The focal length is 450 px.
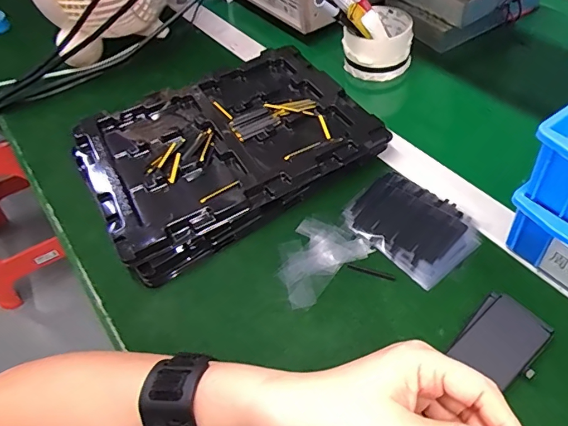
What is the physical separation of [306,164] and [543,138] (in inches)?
8.12

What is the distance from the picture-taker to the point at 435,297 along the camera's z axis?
1.149 feet

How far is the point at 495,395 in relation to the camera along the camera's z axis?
22.7 centimetres

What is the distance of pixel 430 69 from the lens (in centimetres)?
59.2

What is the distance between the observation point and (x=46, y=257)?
1.22 metres

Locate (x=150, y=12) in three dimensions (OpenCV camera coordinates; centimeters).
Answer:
(-17.5, -26.5, 60.7)

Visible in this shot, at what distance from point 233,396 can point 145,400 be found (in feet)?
0.18

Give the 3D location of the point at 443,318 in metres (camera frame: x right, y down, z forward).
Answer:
(0.124, 0.082, 0.338)

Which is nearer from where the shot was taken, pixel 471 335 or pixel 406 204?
pixel 471 335

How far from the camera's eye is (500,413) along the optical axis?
224 mm

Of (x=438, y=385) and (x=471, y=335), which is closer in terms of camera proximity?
(x=438, y=385)

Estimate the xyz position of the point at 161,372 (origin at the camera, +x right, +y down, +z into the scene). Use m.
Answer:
(-0.073, 0.095, 0.275)

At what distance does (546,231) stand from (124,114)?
42.1cm

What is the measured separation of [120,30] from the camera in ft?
1.91

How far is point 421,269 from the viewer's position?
14.36 inches

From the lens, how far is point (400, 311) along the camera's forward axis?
0.35 metres

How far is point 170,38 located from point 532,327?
0.57m

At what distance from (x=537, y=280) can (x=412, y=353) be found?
172 millimetres

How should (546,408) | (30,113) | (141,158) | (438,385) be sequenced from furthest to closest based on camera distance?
(30,113)
(141,158)
(546,408)
(438,385)

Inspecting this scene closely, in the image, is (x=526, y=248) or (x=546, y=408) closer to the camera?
(x=546, y=408)

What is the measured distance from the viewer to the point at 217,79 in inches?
20.69

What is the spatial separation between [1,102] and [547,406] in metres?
0.66

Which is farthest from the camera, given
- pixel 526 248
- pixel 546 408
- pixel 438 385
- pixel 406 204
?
pixel 406 204
